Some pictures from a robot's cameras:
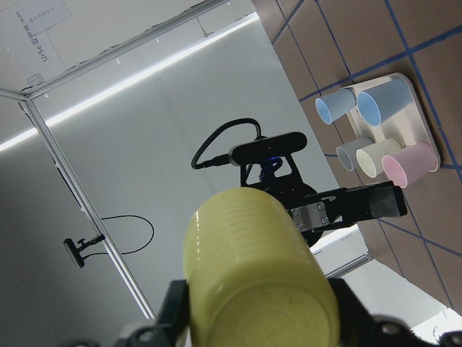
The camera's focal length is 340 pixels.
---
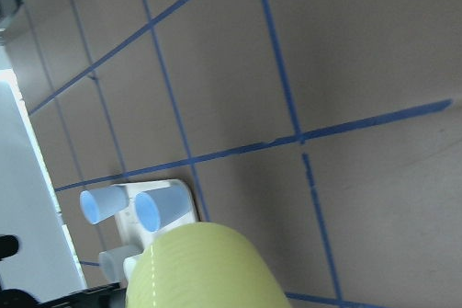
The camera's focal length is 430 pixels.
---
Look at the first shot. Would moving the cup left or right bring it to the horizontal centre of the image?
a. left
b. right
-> a
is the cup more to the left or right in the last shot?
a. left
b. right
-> a
